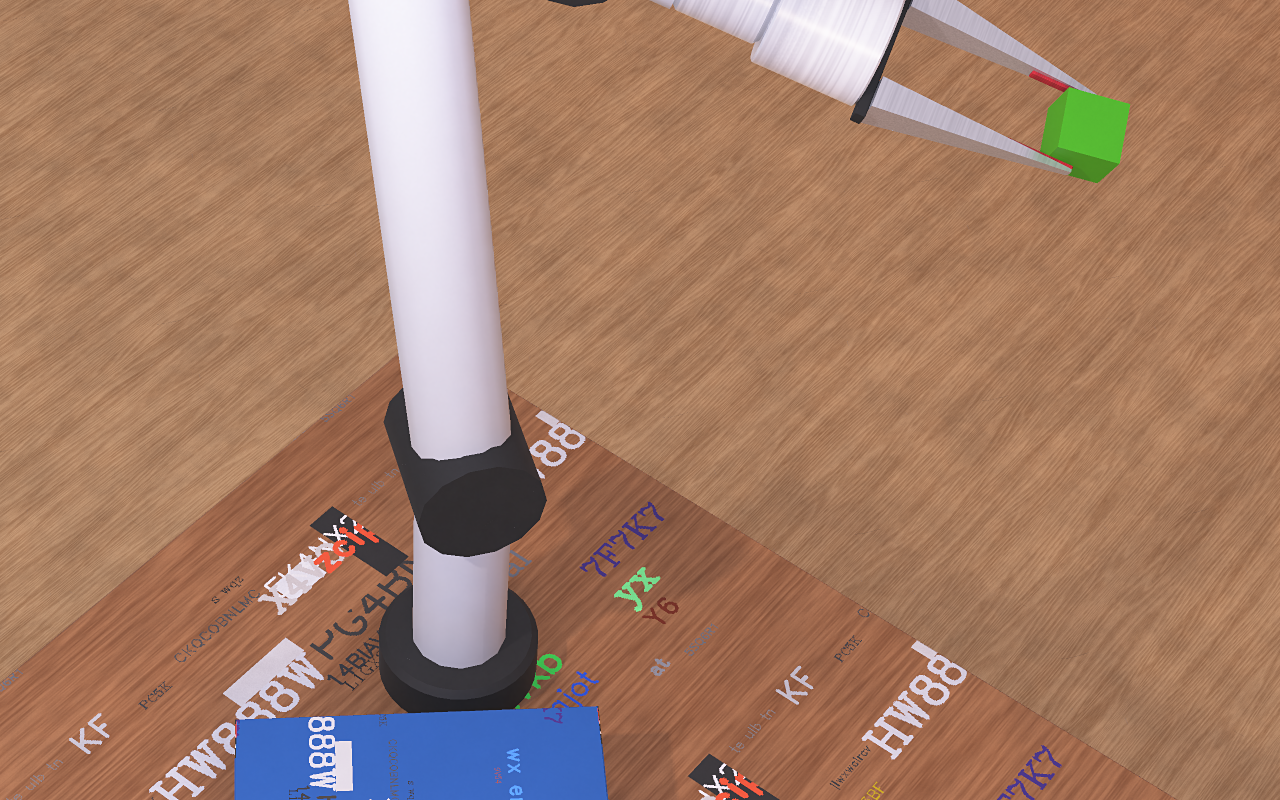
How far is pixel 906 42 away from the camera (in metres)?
3.09

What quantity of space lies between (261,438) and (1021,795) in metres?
1.20

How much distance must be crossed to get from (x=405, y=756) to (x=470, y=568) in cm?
11.1

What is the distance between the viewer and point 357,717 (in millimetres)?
1487

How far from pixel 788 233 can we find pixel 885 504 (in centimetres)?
38.9

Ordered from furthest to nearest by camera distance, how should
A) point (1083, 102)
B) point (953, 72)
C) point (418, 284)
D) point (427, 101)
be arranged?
point (953, 72) → point (1083, 102) → point (418, 284) → point (427, 101)

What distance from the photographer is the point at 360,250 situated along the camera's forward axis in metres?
2.79

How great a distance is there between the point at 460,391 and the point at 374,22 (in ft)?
0.82

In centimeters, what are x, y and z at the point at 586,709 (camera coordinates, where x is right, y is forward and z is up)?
(-3.0, 150.2, -17.5)

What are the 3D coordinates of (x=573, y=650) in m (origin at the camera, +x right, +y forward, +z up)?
(-0.041, 1.622, -0.153)

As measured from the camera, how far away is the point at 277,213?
9.234 feet

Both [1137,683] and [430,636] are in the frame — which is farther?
[1137,683]

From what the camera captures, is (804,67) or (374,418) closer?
(804,67)

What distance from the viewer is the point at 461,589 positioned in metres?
1.51

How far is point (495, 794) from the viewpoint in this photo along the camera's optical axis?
1458 millimetres

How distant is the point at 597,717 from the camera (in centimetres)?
149.8

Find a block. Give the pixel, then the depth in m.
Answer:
(1086, 133), 1.414 m

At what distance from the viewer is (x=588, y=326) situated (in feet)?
8.96
